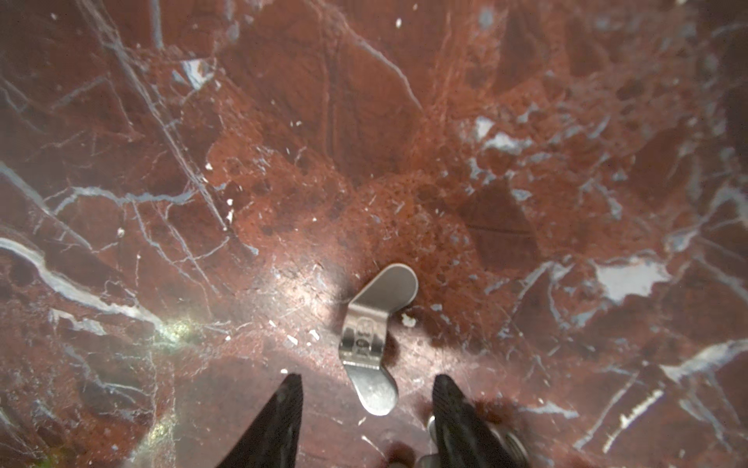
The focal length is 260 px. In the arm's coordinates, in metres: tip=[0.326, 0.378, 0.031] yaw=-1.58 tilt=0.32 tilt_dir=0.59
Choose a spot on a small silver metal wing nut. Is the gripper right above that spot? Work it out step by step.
Small silver metal wing nut: pixel (366, 337)
Where the gripper would land: (369, 374)
Offset right in the picture ~ -0.001 m
Offset up in the picture ~ 0.016 m
Picture right, in the arm's axes = (cos(yaw), sin(yaw)) = (cos(-1.58), sin(-1.58)) = (-0.009, -1.000)
Picture up, in the arm's axes = (-sin(yaw), cos(yaw)) = (1.000, -0.009)
Move = offset right * picture right + offset up * picture up = -0.001 * (-0.009, -1.000) + 0.016 * (1.000, -0.009) = (0.016, 0.001) m
Goal = tip + move = (0.326, 0.378) + (0.016, 0.001) = (0.342, 0.379) m
Distance to move = sqrt(0.016**2 + 0.001**2) = 0.016 m
Lined up (within 0.02 m)? 0.016 < 0.02, so yes
